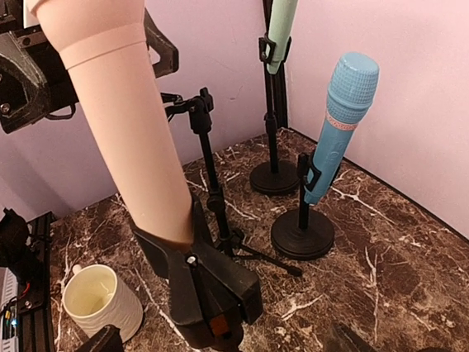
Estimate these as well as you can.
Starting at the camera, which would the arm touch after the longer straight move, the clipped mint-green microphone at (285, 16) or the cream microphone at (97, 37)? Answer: the clipped mint-green microphone
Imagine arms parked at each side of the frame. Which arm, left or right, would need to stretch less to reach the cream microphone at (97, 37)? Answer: left
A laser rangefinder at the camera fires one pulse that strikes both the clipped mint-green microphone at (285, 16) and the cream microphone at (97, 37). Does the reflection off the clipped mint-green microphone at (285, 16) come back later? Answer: yes
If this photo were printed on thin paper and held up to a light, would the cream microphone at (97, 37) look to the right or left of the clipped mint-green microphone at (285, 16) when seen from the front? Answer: left
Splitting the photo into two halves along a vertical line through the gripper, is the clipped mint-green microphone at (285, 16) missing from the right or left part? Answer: left
